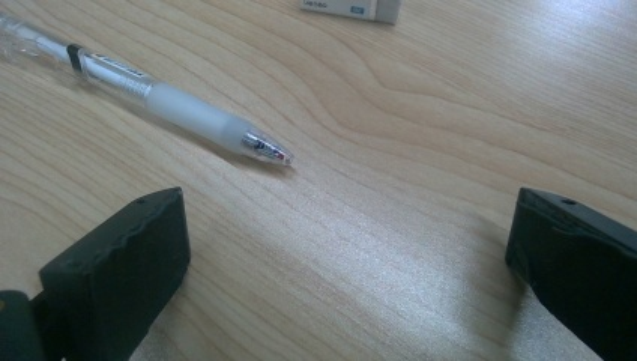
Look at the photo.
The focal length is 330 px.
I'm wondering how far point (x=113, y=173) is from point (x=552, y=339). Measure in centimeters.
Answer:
14.1 centimeters.
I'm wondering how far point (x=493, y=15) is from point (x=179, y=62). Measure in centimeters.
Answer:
13.7 centimeters.
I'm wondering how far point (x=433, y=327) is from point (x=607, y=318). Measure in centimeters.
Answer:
3.8 centimeters.
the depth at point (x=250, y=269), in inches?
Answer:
3.7 inches.
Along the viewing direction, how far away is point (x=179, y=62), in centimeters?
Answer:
13.2 centimeters.
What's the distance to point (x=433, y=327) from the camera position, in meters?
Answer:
0.088 meters.
